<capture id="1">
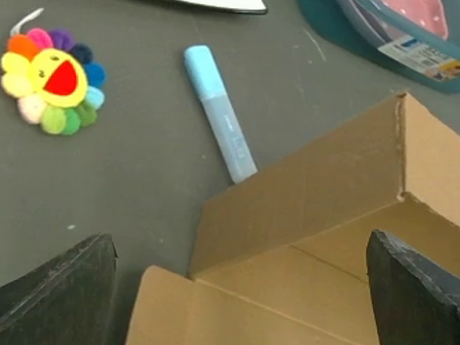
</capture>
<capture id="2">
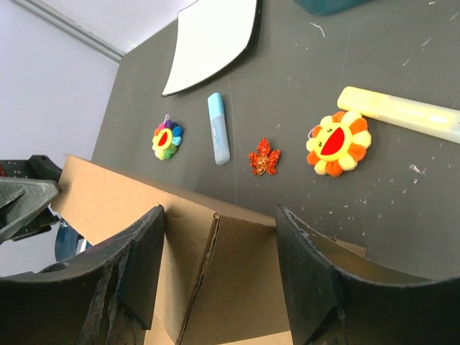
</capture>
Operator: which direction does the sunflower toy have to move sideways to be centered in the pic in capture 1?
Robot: Right.
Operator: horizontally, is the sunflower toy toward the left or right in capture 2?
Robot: Right.
